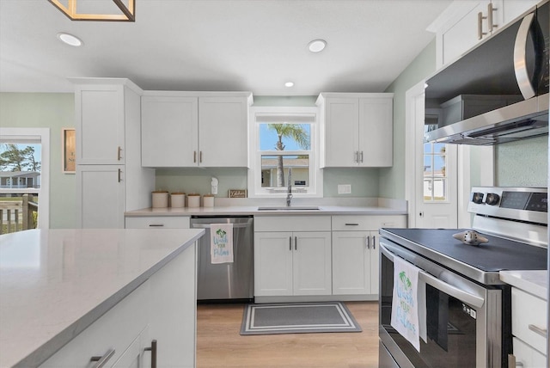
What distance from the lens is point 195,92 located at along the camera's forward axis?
9.87ft

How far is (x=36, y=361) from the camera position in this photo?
39cm

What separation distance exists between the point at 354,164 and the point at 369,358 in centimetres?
184

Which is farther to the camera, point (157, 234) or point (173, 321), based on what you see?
point (157, 234)

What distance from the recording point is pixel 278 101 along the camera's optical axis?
11.2ft

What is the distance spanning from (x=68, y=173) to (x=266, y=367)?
317 centimetres

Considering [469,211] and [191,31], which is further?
[191,31]

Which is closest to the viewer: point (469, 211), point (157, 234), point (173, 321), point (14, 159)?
point (173, 321)

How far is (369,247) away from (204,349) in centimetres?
170

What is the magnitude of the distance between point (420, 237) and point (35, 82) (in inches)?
160

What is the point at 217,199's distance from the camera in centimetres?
335

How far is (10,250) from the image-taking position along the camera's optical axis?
0.98 metres

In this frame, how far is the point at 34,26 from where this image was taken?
2.29m

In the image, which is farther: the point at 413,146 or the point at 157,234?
the point at 413,146

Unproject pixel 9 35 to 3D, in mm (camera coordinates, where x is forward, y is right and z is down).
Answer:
(2387, -2274, -1272)

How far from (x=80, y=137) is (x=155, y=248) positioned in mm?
2304

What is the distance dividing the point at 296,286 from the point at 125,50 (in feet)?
8.99

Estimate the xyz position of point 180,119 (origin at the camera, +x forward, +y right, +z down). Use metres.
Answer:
(3.02, -1.03, -0.71)

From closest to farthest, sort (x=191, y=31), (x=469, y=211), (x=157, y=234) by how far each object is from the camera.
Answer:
(x=157, y=234) → (x=469, y=211) → (x=191, y=31)

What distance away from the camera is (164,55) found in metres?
2.63

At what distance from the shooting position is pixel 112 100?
2.71 m

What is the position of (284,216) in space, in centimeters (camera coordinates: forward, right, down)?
(271, 10, 31)

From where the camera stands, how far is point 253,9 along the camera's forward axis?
2.11 metres
